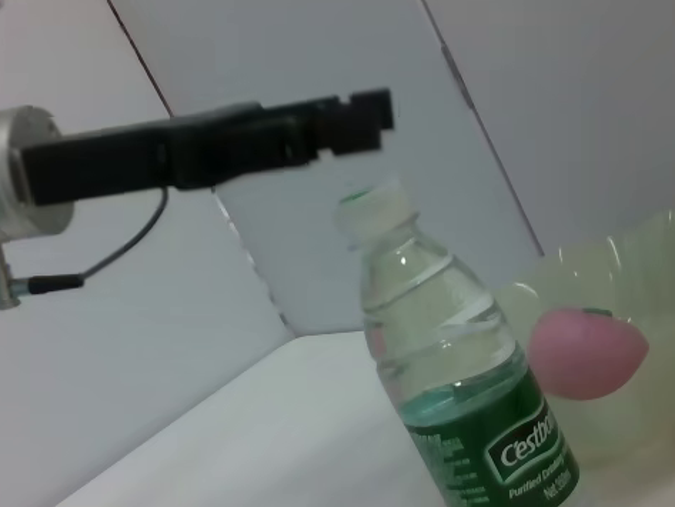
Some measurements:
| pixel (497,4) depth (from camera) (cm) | 56 |
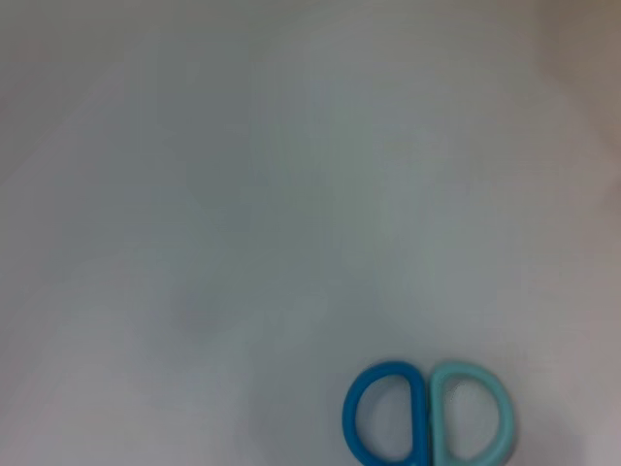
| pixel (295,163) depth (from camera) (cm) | 21 |
